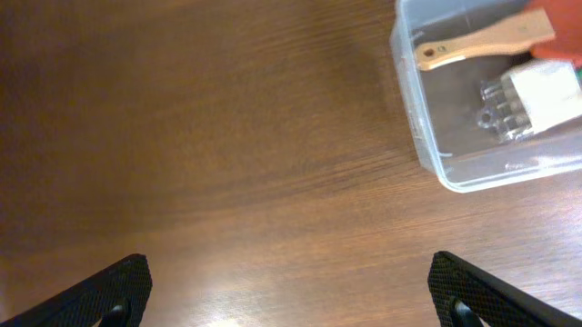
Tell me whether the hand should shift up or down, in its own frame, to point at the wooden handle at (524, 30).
up
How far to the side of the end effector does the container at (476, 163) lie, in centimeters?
right 21
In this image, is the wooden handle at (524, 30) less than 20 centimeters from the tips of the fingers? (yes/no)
No
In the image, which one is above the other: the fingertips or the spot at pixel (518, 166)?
The spot at pixel (518, 166)
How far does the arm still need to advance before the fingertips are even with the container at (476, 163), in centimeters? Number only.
24
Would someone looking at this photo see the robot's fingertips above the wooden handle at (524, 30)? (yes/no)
No
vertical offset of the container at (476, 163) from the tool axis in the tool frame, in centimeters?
down 8
